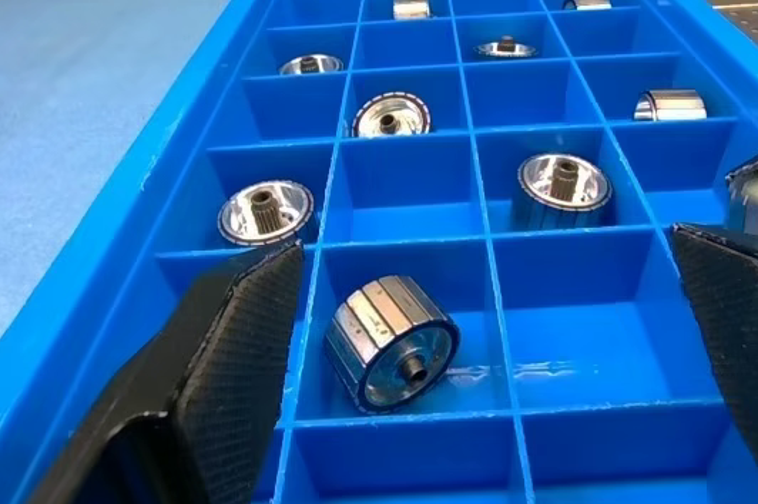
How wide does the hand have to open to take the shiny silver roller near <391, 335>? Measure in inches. 1.3 inches.
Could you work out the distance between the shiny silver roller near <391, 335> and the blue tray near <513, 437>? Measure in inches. 1.6 inches.
